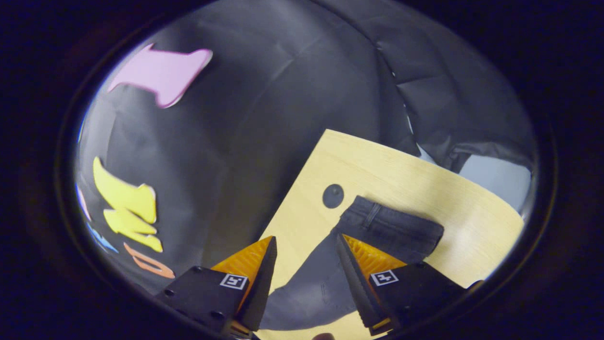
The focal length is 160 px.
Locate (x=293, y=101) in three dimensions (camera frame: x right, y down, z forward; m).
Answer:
(-0.022, -0.195, 0.354)

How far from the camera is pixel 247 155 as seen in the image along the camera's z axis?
357mm

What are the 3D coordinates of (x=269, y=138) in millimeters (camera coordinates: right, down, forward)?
(-80, -88, 369)

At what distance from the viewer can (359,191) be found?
0.889 ft

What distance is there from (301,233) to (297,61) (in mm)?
486

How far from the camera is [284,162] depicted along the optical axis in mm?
415

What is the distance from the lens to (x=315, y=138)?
1.412 ft

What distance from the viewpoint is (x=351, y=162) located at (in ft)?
1.029

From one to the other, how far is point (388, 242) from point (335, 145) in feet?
0.904

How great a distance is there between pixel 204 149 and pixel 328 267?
1.243ft

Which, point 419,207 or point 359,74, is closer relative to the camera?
point 419,207

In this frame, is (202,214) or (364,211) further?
(202,214)

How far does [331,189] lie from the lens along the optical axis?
32.5cm

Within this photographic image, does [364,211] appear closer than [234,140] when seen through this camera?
Yes

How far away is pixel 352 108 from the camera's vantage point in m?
0.406

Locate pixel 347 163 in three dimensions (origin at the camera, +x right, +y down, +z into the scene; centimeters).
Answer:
(9.7, -1.7, 31.9)

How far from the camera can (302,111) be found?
37.6 centimetres

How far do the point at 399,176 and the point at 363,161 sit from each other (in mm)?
87

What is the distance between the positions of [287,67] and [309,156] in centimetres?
28.5

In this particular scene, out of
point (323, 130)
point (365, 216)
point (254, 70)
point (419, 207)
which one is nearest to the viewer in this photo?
point (419, 207)

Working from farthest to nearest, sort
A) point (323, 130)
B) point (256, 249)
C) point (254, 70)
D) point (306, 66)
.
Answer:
point (323, 130) → point (306, 66) → point (254, 70) → point (256, 249)

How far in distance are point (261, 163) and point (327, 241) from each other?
260 mm

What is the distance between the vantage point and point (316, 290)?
22.0 centimetres
